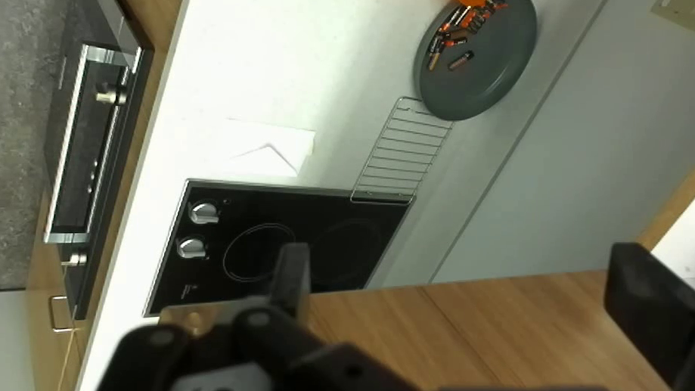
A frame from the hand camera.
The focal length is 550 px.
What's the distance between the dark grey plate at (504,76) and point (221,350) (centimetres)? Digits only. 93.2
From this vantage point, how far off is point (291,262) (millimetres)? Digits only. 143
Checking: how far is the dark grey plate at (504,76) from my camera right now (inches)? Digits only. 38.0
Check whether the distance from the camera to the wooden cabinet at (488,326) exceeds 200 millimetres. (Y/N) Y
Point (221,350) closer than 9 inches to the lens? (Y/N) Y
